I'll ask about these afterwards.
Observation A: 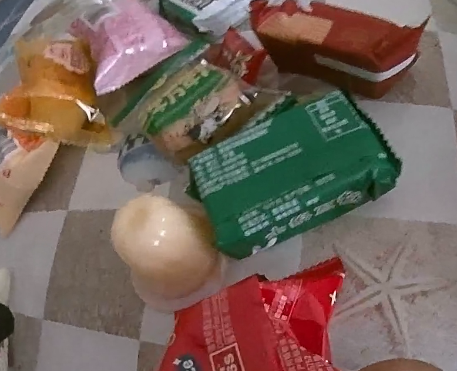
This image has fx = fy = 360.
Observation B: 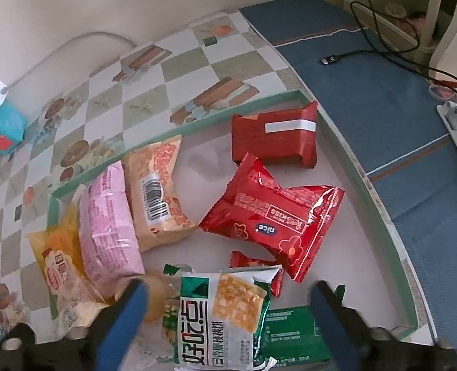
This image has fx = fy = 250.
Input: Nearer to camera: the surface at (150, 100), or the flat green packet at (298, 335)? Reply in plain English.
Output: Out of the surface at (150, 100) and the flat green packet at (298, 335), closest to the camera is the flat green packet at (298, 335).
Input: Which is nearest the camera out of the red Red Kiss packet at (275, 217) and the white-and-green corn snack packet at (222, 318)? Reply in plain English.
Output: Of the red Red Kiss packet at (275, 217) and the white-and-green corn snack packet at (222, 318), the lower depth value goes to the white-and-green corn snack packet.
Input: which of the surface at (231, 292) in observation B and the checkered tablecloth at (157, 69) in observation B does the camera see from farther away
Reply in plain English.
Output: Comparing the surface at (231, 292) in observation B with the checkered tablecloth at (157, 69) in observation B, the object at greater depth is the checkered tablecloth at (157, 69) in observation B.
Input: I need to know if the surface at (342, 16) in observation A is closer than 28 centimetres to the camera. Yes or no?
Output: yes
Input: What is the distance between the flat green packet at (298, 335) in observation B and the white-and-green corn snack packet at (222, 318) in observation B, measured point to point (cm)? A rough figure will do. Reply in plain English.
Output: The distance of the flat green packet at (298, 335) in observation B from the white-and-green corn snack packet at (222, 318) in observation B is about 5 centimetres.
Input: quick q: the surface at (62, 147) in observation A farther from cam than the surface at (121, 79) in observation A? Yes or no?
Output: yes
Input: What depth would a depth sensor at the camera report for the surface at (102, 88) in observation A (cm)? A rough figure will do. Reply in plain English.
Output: Relative to the camera, the surface at (102, 88) in observation A sits at a depth of 18 centimetres.
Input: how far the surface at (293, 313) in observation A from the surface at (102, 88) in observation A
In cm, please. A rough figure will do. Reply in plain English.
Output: A string stretched from the surface at (293, 313) in observation A to the surface at (102, 88) in observation A would measure 15 centimetres.
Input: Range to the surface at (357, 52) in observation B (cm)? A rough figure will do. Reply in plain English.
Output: The surface at (357, 52) in observation B is at a depth of 27 centimetres.
